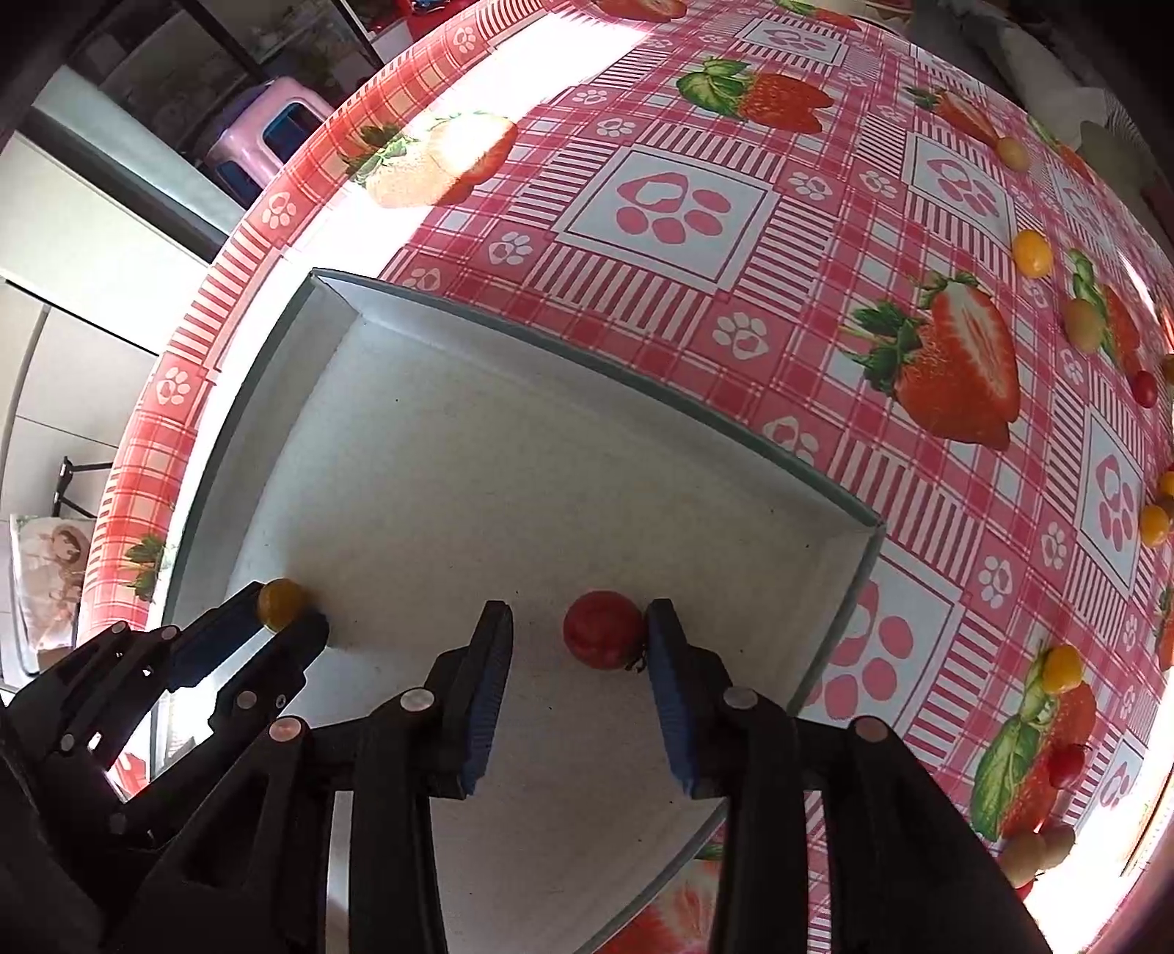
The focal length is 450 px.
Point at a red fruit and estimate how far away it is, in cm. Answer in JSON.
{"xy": [606, 630], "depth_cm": 11.6}
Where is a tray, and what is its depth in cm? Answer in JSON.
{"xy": [588, 353], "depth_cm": 11.3}
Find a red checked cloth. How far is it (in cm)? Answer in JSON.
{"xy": [734, 184], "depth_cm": 14.9}
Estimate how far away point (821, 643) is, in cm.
9.1
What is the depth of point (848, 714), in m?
0.113
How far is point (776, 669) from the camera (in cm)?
11.9
